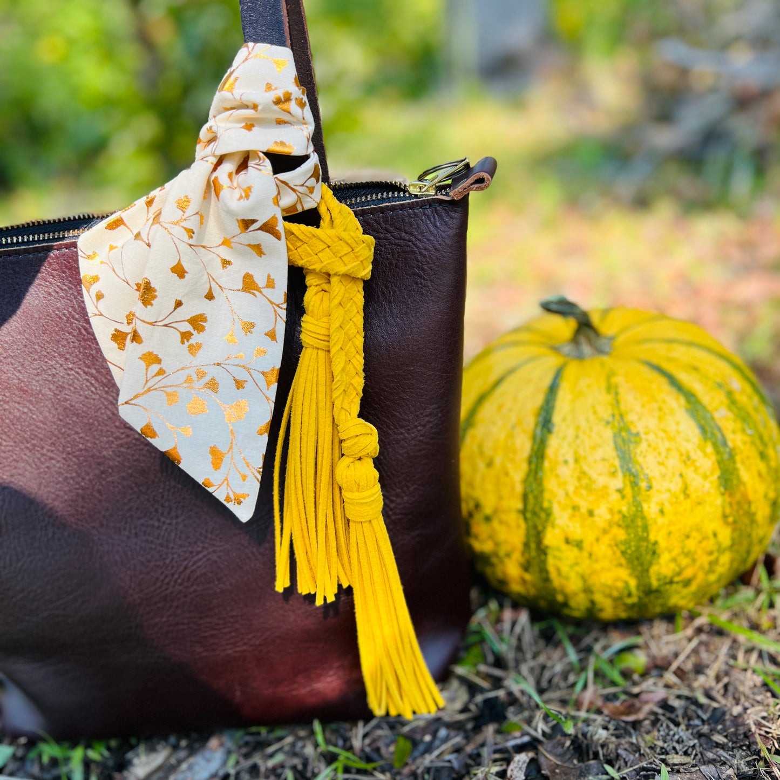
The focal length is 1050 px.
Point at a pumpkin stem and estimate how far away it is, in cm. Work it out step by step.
Pixel: (583, 333)
Endpoints: (550, 296), (598, 355)
Size in pixels = √((598 - 550)² + (355 - 296)²) = 76 px
True size ≈ 5.0 cm
Distance from the camera = focal length × true size / size in pixels = 1050 × 5.0 / 76 = 69.1 cm
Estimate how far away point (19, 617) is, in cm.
60.5
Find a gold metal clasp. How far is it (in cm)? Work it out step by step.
Pixel: (438, 178)
Endpoints: (411, 192), (468, 161)
Size in pixels = √((468 - 411)² + (192 - 161)²) = 65 px
True size ≈ 3.6 cm
Distance from the camera = focal length × true size / size in pixels = 1050 × 3.6 / 65 = 58.2 cm
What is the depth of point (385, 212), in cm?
55.9
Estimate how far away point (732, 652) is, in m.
0.65
